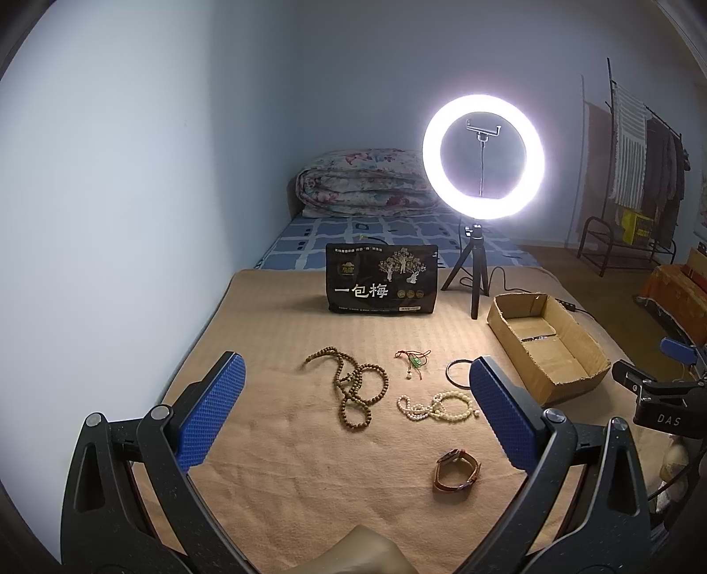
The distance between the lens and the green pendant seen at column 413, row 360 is 0.46 metres.
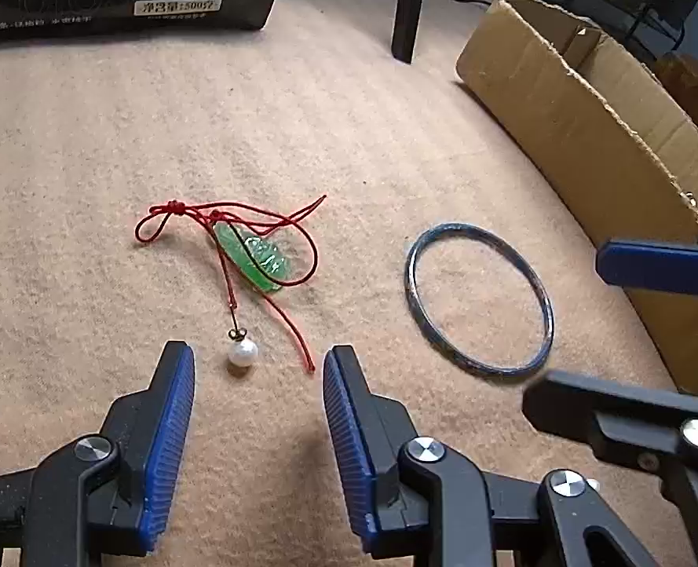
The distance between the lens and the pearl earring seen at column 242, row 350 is 0.14 metres.
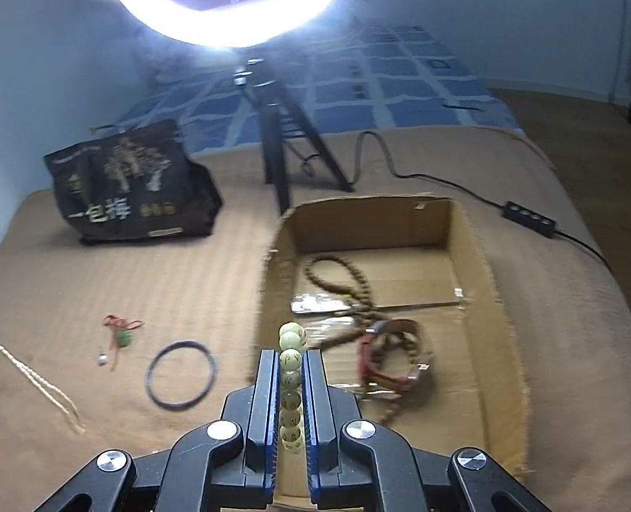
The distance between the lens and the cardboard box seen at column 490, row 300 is 0.25 metres.
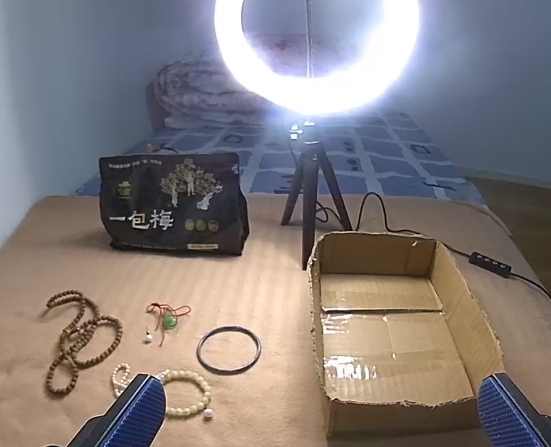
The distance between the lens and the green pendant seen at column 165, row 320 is 0.43 metres.
